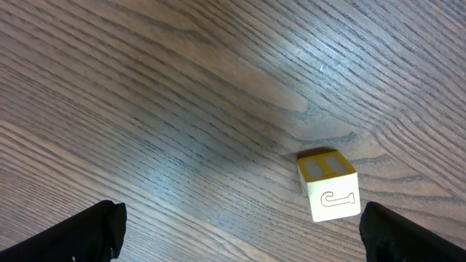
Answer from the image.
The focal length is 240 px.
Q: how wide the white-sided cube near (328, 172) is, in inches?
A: 1.2
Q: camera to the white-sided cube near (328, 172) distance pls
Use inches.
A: 5.7
